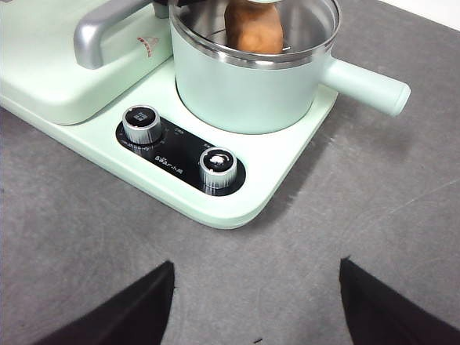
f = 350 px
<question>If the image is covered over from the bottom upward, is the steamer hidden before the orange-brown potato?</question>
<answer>Yes</answer>
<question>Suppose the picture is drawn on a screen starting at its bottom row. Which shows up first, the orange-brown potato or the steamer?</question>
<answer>The steamer</answer>
